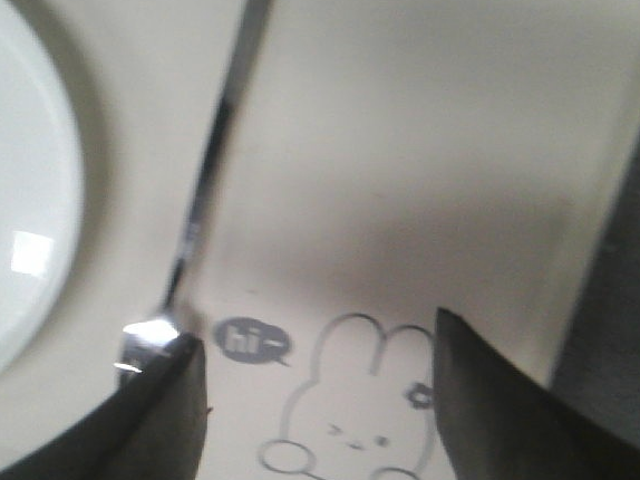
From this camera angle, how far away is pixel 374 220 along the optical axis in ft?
0.700

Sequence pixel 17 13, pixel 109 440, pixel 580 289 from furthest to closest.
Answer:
1. pixel 580 289
2. pixel 17 13
3. pixel 109 440

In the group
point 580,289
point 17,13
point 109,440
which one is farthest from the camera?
point 580,289

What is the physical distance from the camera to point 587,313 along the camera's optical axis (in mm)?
219

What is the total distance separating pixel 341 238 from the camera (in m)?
0.214

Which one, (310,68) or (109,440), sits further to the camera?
(310,68)

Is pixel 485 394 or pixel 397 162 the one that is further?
pixel 397 162

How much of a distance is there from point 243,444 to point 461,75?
167 millimetres

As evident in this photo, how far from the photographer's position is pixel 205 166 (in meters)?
0.210

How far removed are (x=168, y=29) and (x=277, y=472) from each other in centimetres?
17.8

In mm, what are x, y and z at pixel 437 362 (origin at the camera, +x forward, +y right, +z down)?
(117, 25, 26)

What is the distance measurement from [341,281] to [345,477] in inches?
3.09

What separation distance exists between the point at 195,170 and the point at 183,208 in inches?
0.61

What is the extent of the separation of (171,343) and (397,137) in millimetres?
118

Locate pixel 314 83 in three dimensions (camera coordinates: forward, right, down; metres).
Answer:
(0.207, -0.002, -0.060)

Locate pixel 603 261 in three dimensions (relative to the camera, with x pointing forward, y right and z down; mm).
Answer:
(217, 110, 8)

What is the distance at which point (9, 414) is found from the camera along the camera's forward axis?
220 millimetres

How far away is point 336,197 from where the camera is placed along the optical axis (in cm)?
21.2

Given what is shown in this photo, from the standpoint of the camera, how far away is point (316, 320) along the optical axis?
0.218m

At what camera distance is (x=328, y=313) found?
21.7 cm

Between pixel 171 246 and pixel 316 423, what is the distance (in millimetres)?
91

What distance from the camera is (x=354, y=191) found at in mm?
212

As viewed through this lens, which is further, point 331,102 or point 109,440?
point 331,102
